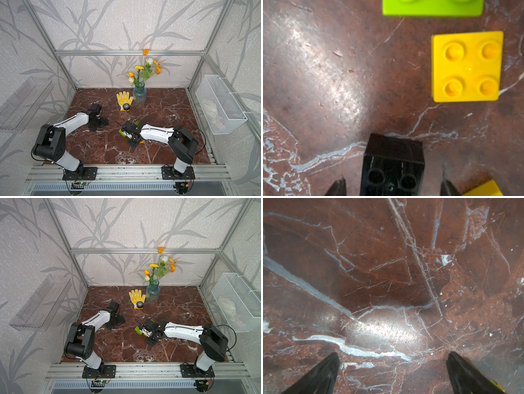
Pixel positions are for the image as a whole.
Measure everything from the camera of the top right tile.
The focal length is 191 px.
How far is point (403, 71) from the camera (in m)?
0.105
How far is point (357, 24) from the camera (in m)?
0.101
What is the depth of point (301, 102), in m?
0.114
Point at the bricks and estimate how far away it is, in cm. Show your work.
Pixel: (466, 65)
Edges: (432, 67), (501, 66)
Size in the image = √((501 − 432)² + (67 − 66)²) = 69 px
Physical size ≈ 3.3 cm
Distance = focal length × physical size ÷ size in the image = 191 × 3.3 ÷ 69 = 9.1 cm
